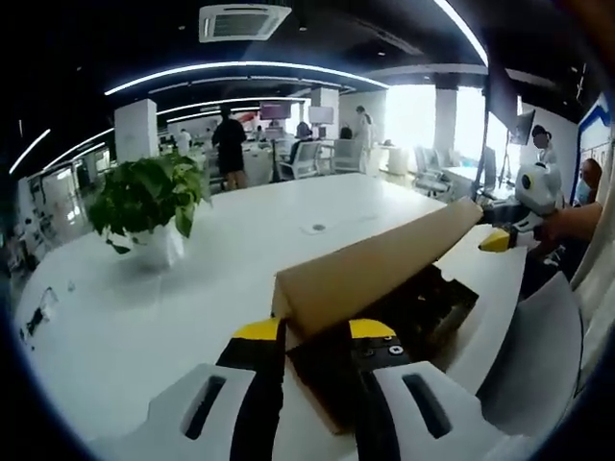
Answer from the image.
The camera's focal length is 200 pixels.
The photo places the spot at (x=367, y=227) at a depth of 655 mm.
In camera coordinates, the spot at (x=427, y=237) has a depth of 155 mm.
Along the optical axis, the spot at (x=428, y=194) is offset behind the potted plant at (x=149, y=196) by 2454 mm.
The z-distance from the camera to the spot at (x=425, y=238) is 153 mm.
